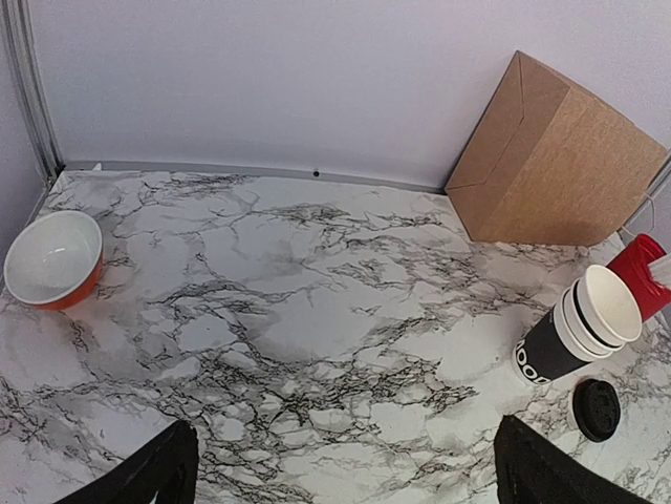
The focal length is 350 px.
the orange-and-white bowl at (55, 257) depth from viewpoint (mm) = 302
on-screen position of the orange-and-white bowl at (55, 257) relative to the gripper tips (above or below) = above
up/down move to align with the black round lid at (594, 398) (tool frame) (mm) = down: 221
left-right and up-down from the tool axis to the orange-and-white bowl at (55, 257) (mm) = left: 317 and down: 37
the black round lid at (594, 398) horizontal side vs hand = right
